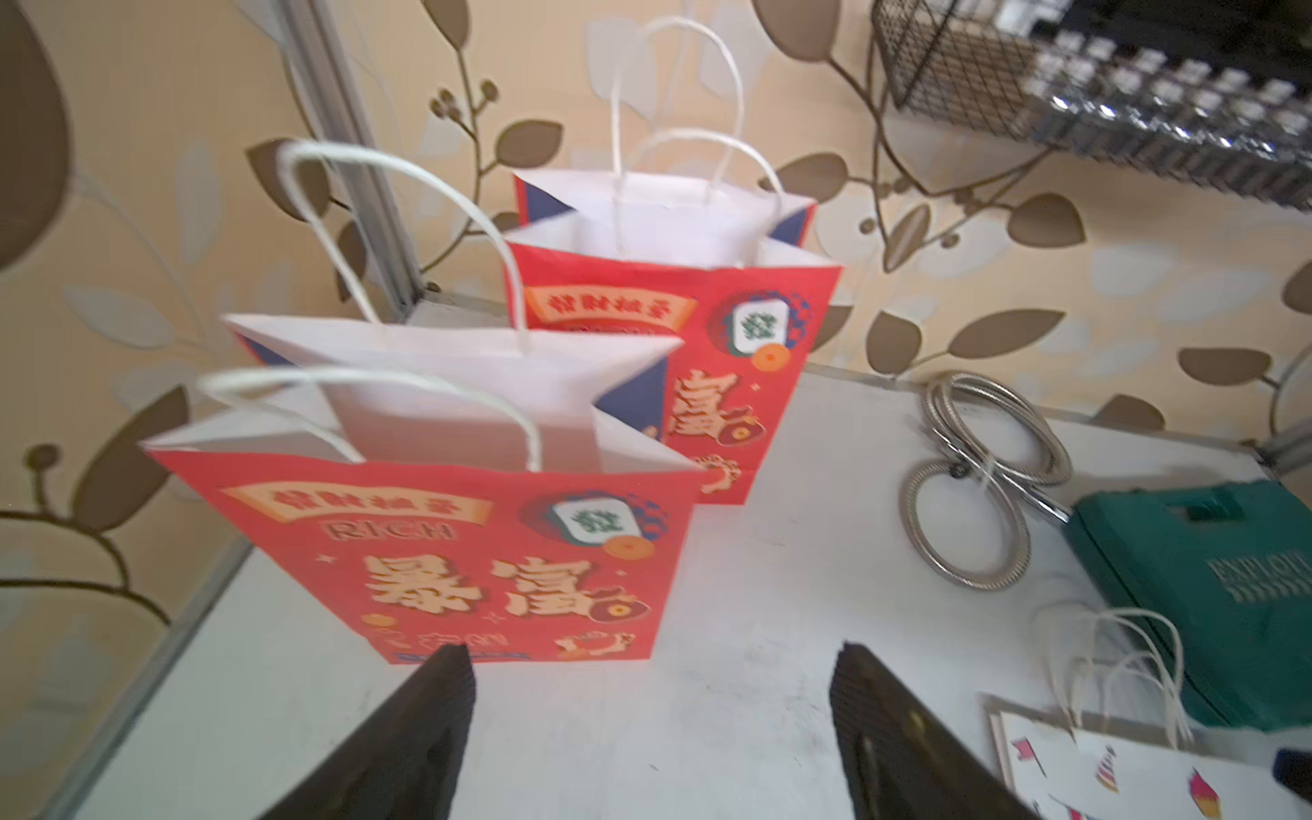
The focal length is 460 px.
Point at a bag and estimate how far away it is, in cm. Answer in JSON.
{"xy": [471, 514], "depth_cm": 20.4}
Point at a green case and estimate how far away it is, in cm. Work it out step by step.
Position in the image: (1168, 573)
Opposite edges: (1188, 490), (1188, 711)
Span in pixels = 711 - 490 = 221 px
Physical span ~ 21.7 cm
Distance from the camera = focal length * physical span / span in pixels = 460 * 21.7 / 221 = 45.2 cm
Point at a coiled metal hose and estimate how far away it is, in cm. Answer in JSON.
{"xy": [1013, 480], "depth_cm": 49.4}
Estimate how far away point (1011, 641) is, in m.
0.42
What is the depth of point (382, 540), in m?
0.22
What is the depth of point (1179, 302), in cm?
49.0
